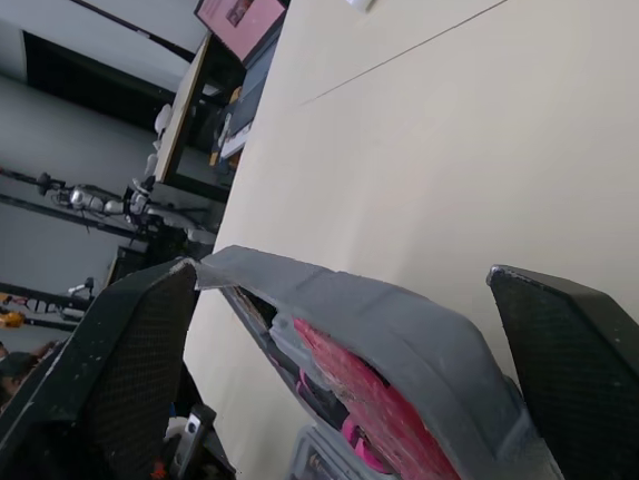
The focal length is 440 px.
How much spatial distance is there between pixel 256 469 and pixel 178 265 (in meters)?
0.35

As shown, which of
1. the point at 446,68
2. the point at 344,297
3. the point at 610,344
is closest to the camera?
the point at 610,344

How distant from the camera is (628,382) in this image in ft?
0.19

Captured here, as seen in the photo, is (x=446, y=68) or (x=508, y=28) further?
(x=446, y=68)

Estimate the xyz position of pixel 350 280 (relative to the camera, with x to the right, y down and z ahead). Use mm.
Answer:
(7, 9, 100)

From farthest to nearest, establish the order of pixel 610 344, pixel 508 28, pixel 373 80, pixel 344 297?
pixel 373 80
pixel 508 28
pixel 344 297
pixel 610 344

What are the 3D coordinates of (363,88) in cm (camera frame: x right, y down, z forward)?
(3.8, -13.2, 38.5)

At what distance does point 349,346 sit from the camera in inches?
3.19

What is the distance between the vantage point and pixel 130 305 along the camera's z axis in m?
0.07

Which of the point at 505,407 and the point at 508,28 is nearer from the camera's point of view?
the point at 505,407

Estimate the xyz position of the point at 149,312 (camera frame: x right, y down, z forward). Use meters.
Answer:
(-0.028, 0.012, 0.072)

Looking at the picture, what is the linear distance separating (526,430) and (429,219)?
0.610 feet

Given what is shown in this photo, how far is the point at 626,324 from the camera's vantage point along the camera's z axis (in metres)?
0.07

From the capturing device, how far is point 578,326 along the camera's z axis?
0.221 feet

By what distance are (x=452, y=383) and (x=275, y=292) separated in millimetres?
51

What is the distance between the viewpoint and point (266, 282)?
113mm

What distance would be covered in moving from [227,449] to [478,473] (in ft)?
1.42

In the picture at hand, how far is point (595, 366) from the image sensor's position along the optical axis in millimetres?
64

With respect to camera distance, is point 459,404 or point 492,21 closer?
point 459,404

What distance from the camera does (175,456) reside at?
0.33 meters

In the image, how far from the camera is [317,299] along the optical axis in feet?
0.31

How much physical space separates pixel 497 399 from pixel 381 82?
0.33 m
